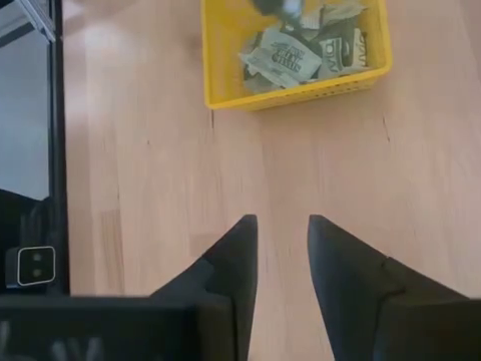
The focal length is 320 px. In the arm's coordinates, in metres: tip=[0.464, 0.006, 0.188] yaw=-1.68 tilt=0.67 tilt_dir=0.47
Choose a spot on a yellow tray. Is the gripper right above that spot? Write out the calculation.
Yellow tray: pixel (230, 18)
Going straight down, the gripper lands at: (344, 238)
Offset right in the image: about -0.092 m
Offset up in the image: about 0.214 m
Image right, in the arm's axes = (cos(yaw), sin(yaw)) = (cos(-1.68), sin(-1.68)) = (-0.109, -0.994)
Image up, in the arm's axes = (-sin(yaw), cos(yaw)) = (0.994, -0.109)
Move = offset right * image right + offset up * image up = -0.092 * (-0.109, -0.994) + 0.214 * (0.994, -0.109) = (0.223, 0.068) m
New position = tip + move = (0.464, 0.006) + (0.223, 0.068) = (0.687, 0.074) m
Length of the move = sqrt(0.223^2 + 0.068^2) = 0.233 m
Lined up (within 0.02 m)? 0.233 >= 0.02, so no
